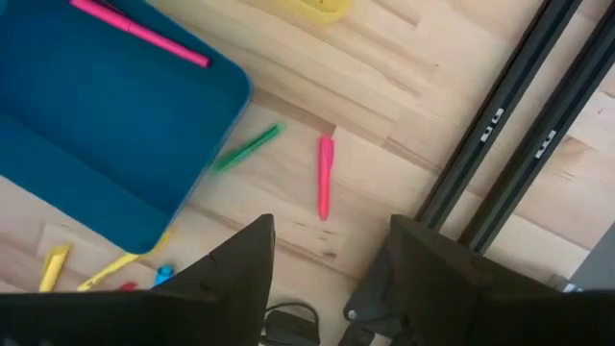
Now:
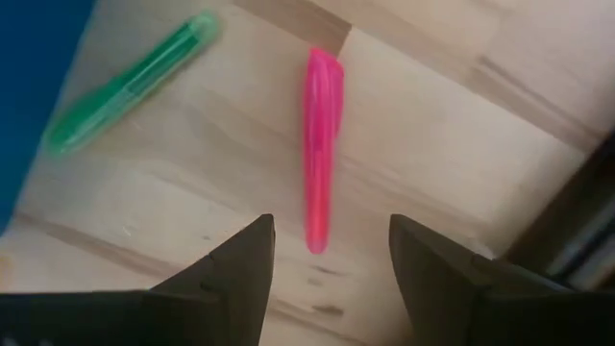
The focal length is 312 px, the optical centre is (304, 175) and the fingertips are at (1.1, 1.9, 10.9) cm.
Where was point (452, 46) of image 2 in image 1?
[376, 133]
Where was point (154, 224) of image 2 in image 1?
[247, 207]
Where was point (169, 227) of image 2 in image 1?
[254, 209]
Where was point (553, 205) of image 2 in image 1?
[429, 199]
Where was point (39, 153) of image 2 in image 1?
[206, 174]
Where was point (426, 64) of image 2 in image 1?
[366, 140]
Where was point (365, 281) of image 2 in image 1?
[349, 238]
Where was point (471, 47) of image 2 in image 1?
[383, 133]
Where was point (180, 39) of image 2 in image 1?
[272, 131]
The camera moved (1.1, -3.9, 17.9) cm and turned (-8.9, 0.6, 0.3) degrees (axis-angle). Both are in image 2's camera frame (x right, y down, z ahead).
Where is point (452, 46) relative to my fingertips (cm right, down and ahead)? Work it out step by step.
Match in image 1: (376, 133)
Lens distortion: small
Without the rotation = (376, 133) rotated by (8.9, -0.6, -0.3) degrees = (375, 82)
Disparity in x = 375 - 452 = -77 px
Pixels from centre = 375 - 304 = 71 px
Depth = (focal length * move right - pixels from centre * move ahead) / disparity = (312 * 1.1 - 71 * 17.9) / (-77) = (343.2 - 1270.9) / (-77) = -927.7 / (-77) = 12.0 cm
Right of the camera = (x - centre x) * depth / focal length = (452 - 304) * 12.0 / 312 = 5.7 cm
Down from the camera = (y - centre y) * depth / focal length = (46 - 175) * 12.0 / 312 = -5.0 cm
Offset = (right, down, depth) - fingertips = (5.7, -5.0, 12.0) - (1.1, 1.9, 10.9) = (4.6, -6.9, 1.1) cm
Between the fingers? no
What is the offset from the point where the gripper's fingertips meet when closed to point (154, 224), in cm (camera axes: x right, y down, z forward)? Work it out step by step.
Match in image 1: (247, 207)
Lens distortion: small
Without the rotation = (247, 207) rotated by (8.9, -0.6, -0.3) degrees = (244, 159)
Disparity in x = 244 - 154 = 90 px
Pixels from centre = 244 - 304 = -60 px
Depth = (focal length * move right - pixels from centre * move ahead) / disparity = (312 * 1.1 - (-60) * 17.9) / 90 = (343.2 - (-1074)) / 90 = 1417.2 / 90 = 15.7 cm
Right of the camera = (x - centre x) * depth / focal length = (154 - 304) * 15.7 / 312 = -7.5 cm
Down from the camera = (y - centre y) * depth / focal length = (224 - 175) * 15.7 / 312 = 2.5 cm
Offset = (right, down, depth) - fingertips = (-7.5, 2.5, 15.7) - (1.1, 1.9, 10.9) = (-8.6, 0.6, 4.8) cm
Between the fingers? no
